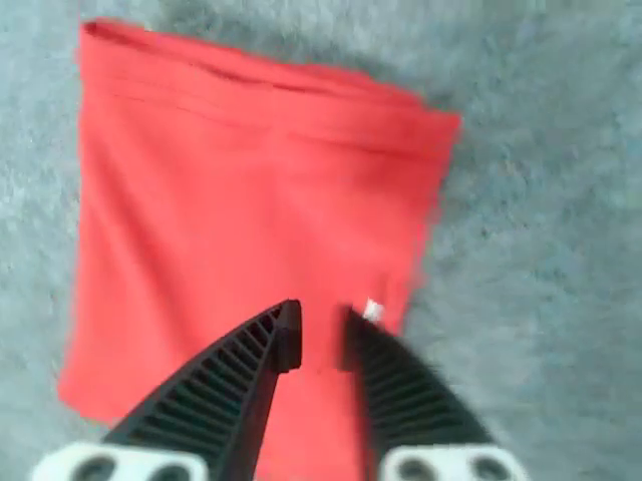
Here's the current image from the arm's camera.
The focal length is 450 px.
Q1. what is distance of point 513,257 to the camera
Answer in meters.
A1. 0.190

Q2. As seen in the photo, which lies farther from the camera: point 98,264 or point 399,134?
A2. point 98,264

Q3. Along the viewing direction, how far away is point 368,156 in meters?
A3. 0.189

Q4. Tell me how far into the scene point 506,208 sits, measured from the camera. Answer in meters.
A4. 0.190

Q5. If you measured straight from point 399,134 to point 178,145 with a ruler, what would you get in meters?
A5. 0.099

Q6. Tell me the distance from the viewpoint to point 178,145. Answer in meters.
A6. 0.205

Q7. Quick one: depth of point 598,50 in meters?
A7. 0.181

